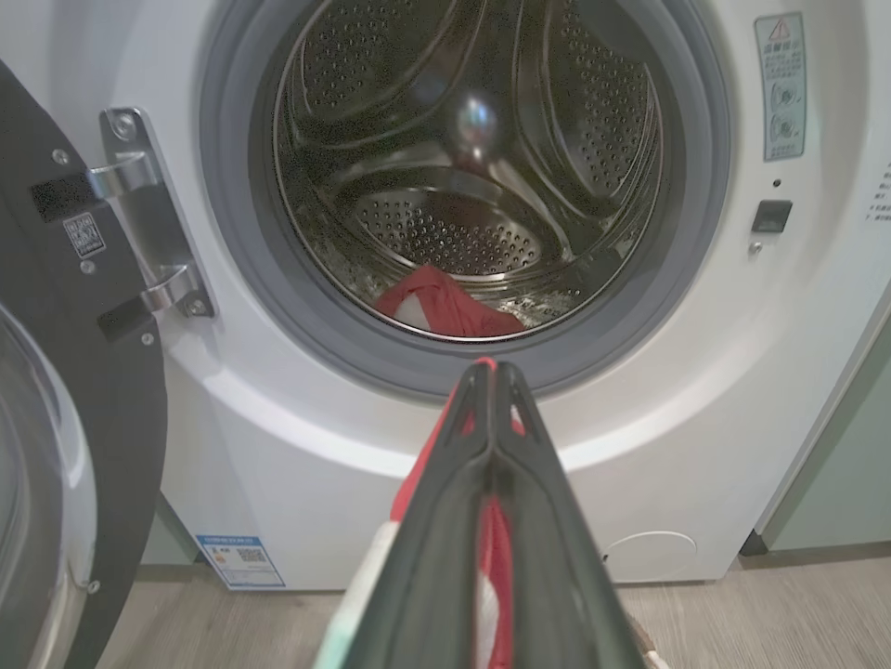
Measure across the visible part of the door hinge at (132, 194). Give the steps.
True size ≈ 12.0 cm
Endpoints: (103, 111), (172, 306)
Size in the image = √((172 - 103)² + (306 - 111)²) = 207 px
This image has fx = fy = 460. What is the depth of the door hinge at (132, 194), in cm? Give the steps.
Distance from the camera = focal length · true size / size in the image = 460 · 12.0 / 207 = 26.7 cm
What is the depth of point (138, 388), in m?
0.277
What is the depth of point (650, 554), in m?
0.509
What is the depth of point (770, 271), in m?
0.327
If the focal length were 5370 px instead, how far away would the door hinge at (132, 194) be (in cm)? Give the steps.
Distance from the camera = focal length · true size / size in the image = 5370 · 12.0 / 207 = 311.3 cm
